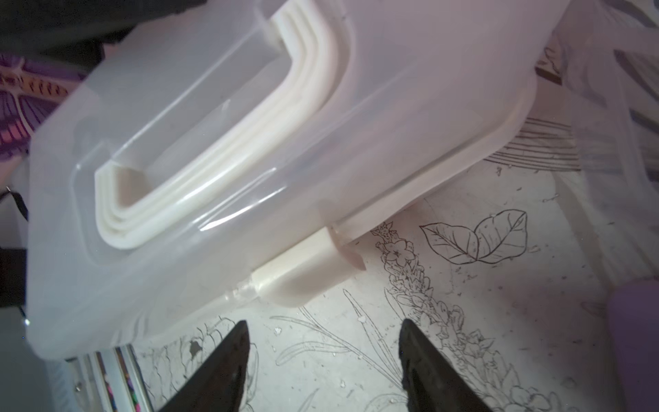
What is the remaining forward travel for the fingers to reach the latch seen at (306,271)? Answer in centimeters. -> about 2.5 cm
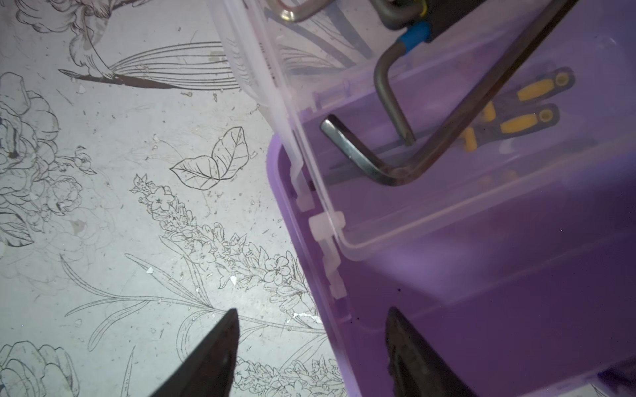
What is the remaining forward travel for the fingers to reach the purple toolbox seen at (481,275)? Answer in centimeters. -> about 6.6 cm
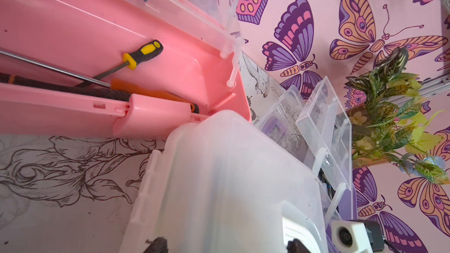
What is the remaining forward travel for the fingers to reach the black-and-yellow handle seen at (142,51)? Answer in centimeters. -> about 18.8 cm
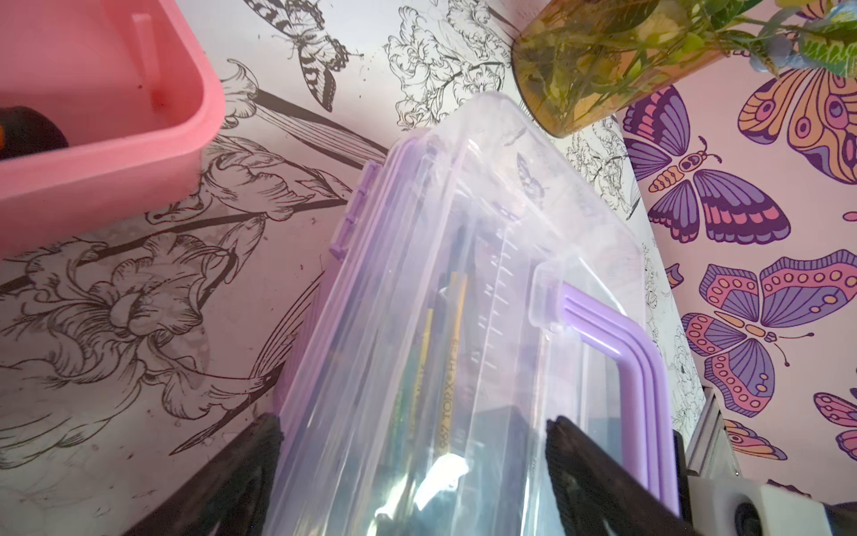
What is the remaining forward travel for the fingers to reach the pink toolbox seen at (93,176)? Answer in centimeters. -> about 3.1 cm
